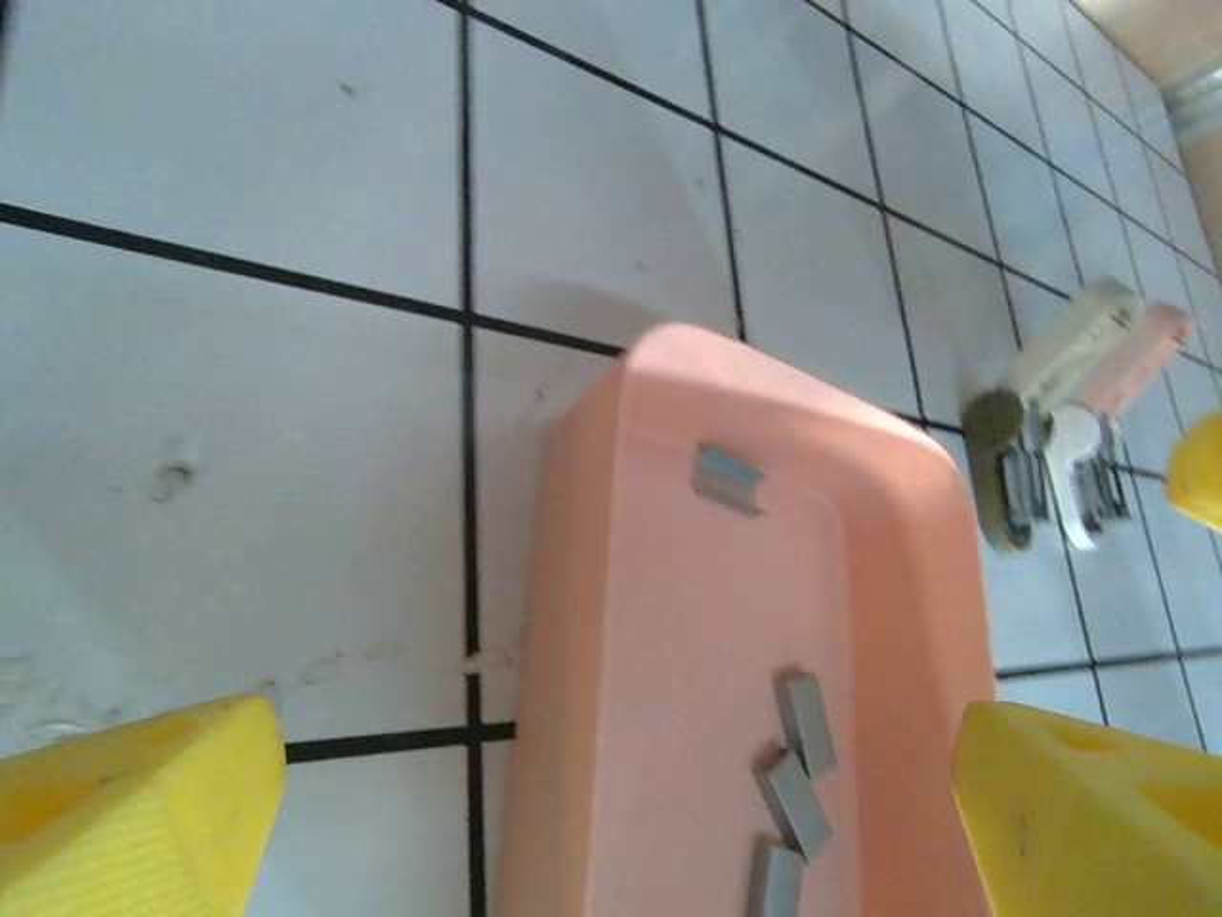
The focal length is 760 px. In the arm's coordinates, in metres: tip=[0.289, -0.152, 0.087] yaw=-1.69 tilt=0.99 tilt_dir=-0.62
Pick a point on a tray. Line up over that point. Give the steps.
Tray: at (650, 650)
Spot straight below the gripper: (387, 739)
Gap right in the picture ~ 0.066 m
Gap up in the picture ~ 0.023 m
Picture right, in the arm's axes = (cos(yaw), sin(yaw)) = (cos(-1.69), sin(-1.69)) = (-0.119, -0.993)
Picture up, in the arm's axes = (-sin(yaw), cos(yaw)) = (0.993, -0.119)
Move = gap right * picture right + gap up * picture up = 0.066 * (-0.119, -0.993) + 0.023 * (0.993, -0.119) = (0.015, -0.068) m
Goal = tip + move = (0.289, -0.152) + (0.015, -0.068) = (0.304, -0.220) m
Length of the move = sqrt(0.015**2 + (-0.068)**2) = 0.070 m
Lined up before the move (within 0.02 m)? 0.070 >= 0.02, so no
